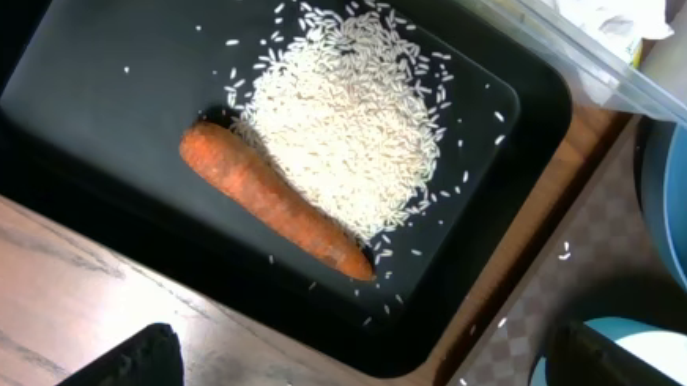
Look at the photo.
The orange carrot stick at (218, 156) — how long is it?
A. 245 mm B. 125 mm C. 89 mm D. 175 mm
B. 125 mm

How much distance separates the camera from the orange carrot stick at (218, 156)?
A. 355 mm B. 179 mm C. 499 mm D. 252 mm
D. 252 mm

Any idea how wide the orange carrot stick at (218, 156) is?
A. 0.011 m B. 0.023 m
B. 0.023 m

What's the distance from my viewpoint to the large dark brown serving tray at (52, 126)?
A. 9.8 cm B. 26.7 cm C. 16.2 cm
B. 26.7 cm

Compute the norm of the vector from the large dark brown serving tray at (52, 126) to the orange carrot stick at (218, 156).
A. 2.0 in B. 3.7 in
B. 3.7 in

